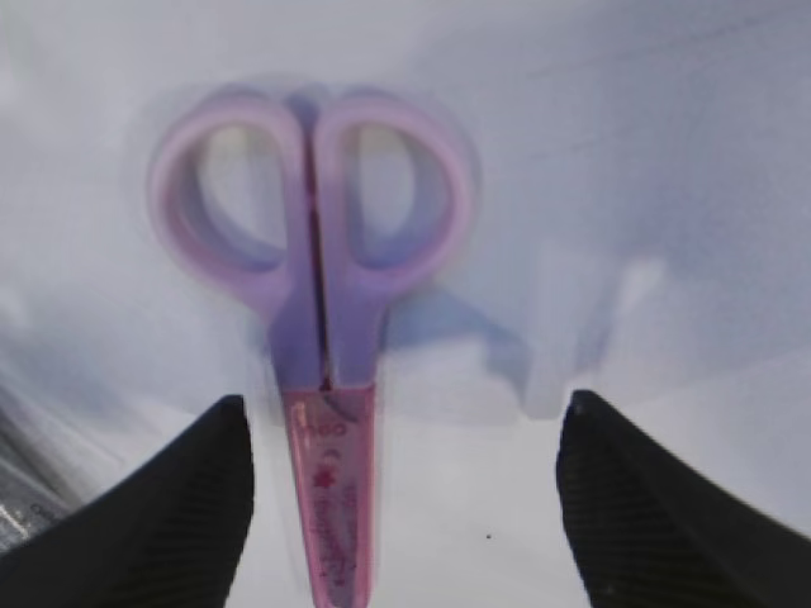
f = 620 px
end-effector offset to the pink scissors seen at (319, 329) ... 0.015 m left; 0.017 m up; 0.002 m forward
